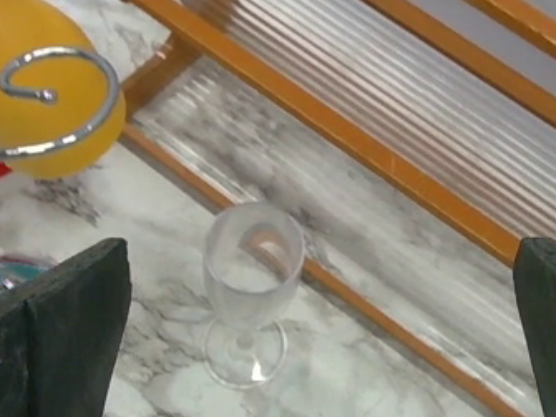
* **distance from camera to the surface at (357, 293):** 0.548m
* **depth difference (the surface at (4, 236) farther than the surface at (279, 241)):** 0.205m
* **measured distance the surface at (279, 241) to the surface at (72, 158):** 0.127m
* **the surface at (258, 163) camera distance:** 0.612m
* **camera depth of the surface at (72, 158):** 0.380m
